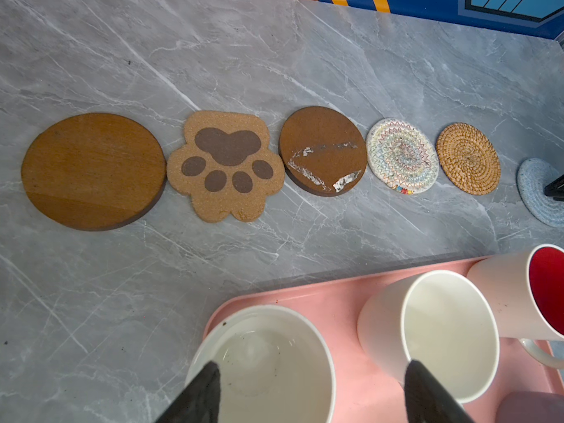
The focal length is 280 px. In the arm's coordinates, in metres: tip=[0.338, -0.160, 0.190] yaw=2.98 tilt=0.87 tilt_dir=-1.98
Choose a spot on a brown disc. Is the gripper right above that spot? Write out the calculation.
Brown disc: at (94, 162)
Going straight down, the gripper lands at: (256, 353)
Offset right in the picture ~ -0.159 m
Offset up in the picture ~ 0.153 m
Picture right, in the arm's axes = (cos(yaw), sin(yaw)) = (cos(2.98), sin(2.98)) = (-0.987, 0.161)
Picture up, in the arm's axes = (-sin(yaw), cos(yaw)) = (-0.161, -0.987)
Move = offset right * picture right + offset up * picture up = -0.159 * (-0.987, 0.161) + 0.153 * (-0.161, -0.987) = (0.132, -0.177) m
New position = tip + move = (0.338, -0.160) + (0.132, -0.177) = (0.470, -0.337) m
Length of the move = sqrt(0.132**2 + (-0.177)**2) = 0.221 m
Lined up (within 0.02 m)? 0.221 >= 0.02, so no
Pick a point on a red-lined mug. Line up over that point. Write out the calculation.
Red-lined mug: at (555, 296)
Going straight down, the gripper lands at: (256, 353)
Offset right in the picture ~ 0.305 m
Offset up in the picture ~ 0.049 m
Picture right, in the arm's axes = (cos(yaw), sin(yaw)) = (cos(2.98), sin(2.98)) = (-0.987, 0.161)
Picture up, in the arm's axes = (-sin(yaw), cos(yaw)) = (-0.161, -0.987)
Move = offset right * picture right + offset up * picture up = 0.305 * (-0.987, 0.161) + 0.049 * (-0.161, -0.987) = (-0.309, 0.001) m
New position = tip + move = (0.338, -0.160) + (-0.309, 0.001) = (0.029, -0.159) m
Length of the move = sqrt((-0.309)**2 + 0.001**2) = 0.309 m
Lined up before the move (within 0.02 m)? 0.309 >= 0.02, so no
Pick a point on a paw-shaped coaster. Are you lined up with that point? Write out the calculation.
Paw-shaped coaster: at (226, 169)
Going straight down, the gripper lands at: (256, 353)
Offset right in the picture ~ -0.043 m
Offset up in the picture ~ 0.167 m
Picture right, in the arm's axes = (cos(yaw), sin(yaw)) = (cos(2.98), sin(2.98)) = (-0.987, 0.161)
Picture up, in the arm's axes = (-sin(yaw), cos(yaw)) = (-0.161, -0.987)
Move = offset right * picture right + offset up * picture up = -0.043 * (-0.987, 0.161) + 0.167 * (-0.161, -0.987) = (0.016, -0.172) m
New position = tip + move = (0.338, -0.160) + (0.016, -0.172) = (0.354, -0.332) m
Length of the move = sqrt(0.016**2 + (-0.172)**2) = 0.173 m
Lined up (within 0.02 m)? 0.173 >= 0.02, so no
